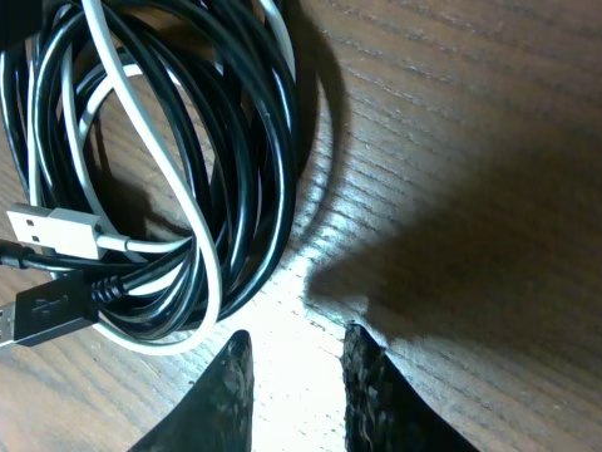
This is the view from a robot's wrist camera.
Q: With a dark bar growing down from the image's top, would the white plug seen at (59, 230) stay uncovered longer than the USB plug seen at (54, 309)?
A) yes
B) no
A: B) no
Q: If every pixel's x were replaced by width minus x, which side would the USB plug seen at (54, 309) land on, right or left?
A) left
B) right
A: B) right
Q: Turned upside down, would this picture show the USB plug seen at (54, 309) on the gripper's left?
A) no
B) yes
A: A) no
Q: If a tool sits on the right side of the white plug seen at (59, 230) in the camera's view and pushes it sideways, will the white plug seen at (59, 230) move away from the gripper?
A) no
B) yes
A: B) yes
